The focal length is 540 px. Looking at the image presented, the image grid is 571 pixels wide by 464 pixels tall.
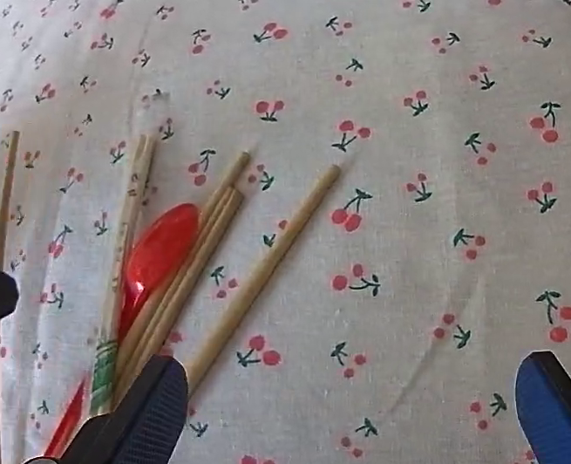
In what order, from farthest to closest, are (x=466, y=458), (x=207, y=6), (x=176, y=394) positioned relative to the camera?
(x=207, y=6) > (x=466, y=458) > (x=176, y=394)

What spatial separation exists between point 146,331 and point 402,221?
0.113m

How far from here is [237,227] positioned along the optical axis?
22.4cm

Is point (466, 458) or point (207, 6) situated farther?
point (207, 6)

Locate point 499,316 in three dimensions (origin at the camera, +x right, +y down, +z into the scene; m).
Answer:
(0.073, 0.029, 0.173)

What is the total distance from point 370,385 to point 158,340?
0.292 ft

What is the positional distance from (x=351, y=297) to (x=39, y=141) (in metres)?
0.209

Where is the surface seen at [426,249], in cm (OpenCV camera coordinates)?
(5.1, 0.7, 19.2)

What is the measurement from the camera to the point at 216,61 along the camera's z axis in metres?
0.261

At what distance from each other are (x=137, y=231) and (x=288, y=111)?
0.087 metres

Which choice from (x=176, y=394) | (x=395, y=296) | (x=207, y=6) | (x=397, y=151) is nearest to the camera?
(x=176, y=394)

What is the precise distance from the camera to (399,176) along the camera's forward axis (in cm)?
20.6

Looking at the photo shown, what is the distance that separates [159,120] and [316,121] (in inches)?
3.29

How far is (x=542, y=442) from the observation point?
9.1 cm

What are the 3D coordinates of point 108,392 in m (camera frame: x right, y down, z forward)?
(-0.074, 0.065, 0.207)

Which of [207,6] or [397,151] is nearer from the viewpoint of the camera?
[397,151]

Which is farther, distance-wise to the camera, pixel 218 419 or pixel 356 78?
pixel 356 78

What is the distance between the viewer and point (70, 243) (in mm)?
255

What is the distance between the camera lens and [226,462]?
0.621 feet

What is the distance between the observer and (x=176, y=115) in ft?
0.851

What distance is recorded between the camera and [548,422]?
0.089 meters

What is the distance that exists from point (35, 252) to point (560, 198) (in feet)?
0.813

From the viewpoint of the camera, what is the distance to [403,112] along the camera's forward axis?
0.709 feet
